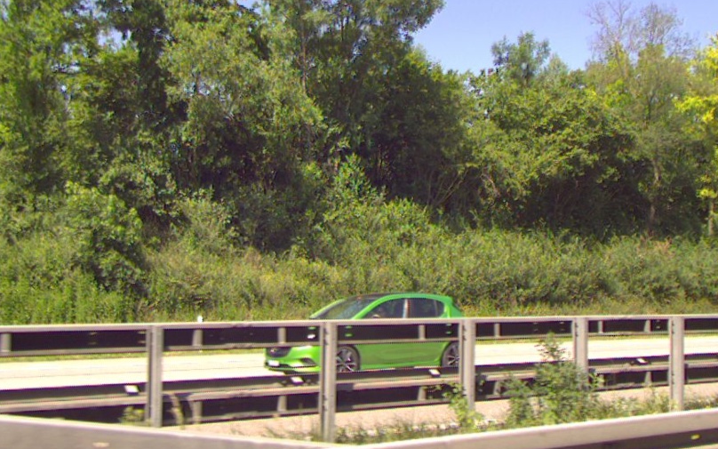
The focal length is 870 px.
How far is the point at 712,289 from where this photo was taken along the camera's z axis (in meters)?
43.4

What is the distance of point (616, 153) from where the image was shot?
141ft

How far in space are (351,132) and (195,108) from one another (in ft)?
25.9

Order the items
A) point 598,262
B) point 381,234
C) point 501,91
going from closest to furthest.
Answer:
point 381,234 < point 598,262 < point 501,91

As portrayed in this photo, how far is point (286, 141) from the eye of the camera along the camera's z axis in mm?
34207

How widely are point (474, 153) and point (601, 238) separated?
23.9 feet

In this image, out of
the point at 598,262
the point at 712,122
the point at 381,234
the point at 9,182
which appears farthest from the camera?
the point at 712,122

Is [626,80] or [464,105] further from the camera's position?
[626,80]

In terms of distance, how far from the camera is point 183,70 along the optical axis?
3114cm

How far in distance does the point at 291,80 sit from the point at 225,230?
5.87m

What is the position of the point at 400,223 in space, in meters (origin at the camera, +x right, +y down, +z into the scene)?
(1.62, -0.03, 36.47)

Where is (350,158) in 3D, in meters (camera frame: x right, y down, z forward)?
(-0.43, -2.65, 37.07)

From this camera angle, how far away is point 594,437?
4460 mm

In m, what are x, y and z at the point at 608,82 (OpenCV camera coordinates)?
(13.21, -7.31, 48.69)

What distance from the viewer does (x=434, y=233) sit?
37294 millimetres

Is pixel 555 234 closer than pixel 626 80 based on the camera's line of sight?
Yes

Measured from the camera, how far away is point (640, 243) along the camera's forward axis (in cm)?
4456

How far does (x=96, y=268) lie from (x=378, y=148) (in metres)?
19.8

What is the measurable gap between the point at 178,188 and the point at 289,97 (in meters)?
5.90

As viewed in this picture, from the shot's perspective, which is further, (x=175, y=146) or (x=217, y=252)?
(x=175, y=146)

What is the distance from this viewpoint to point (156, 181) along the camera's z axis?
102 ft

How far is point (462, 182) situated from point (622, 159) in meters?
8.67

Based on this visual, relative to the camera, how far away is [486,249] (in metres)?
36.4
